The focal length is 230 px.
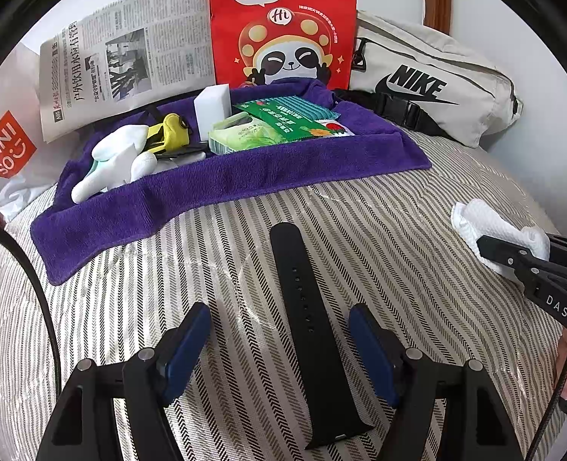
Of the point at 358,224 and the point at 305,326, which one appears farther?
the point at 358,224

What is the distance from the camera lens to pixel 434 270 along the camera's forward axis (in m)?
0.136

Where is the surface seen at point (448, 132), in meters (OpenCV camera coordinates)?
(0.286, -0.177, 0.304)

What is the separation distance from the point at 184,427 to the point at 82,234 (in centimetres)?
15.1

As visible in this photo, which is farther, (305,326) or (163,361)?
(305,326)

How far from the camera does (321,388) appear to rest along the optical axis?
0.297 feet

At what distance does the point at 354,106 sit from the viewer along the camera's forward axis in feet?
0.796

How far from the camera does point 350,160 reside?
7.33 inches

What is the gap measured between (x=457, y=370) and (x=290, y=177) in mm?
165

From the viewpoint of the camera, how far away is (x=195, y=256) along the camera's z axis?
142mm

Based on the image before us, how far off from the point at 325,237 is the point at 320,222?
1.3cm

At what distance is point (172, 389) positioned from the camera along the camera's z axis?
59 mm

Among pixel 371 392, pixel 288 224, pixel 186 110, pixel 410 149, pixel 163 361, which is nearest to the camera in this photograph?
pixel 163 361

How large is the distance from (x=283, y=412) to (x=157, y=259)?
121mm

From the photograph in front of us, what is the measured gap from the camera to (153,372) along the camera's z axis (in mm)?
59

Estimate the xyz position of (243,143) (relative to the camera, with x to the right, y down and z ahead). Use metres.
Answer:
(-0.032, -0.072, 0.180)

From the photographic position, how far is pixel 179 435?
7.0 cm

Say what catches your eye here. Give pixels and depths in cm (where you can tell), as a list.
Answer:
- purple towel (216, 181): 15.9 cm
- white block (212, 109): 20.7 cm
- black strap (306, 324): 11.3 cm
- red panda bag (284, 33)
- newspaper (132, 59)
- white glove (113, 161): 14.6 cm
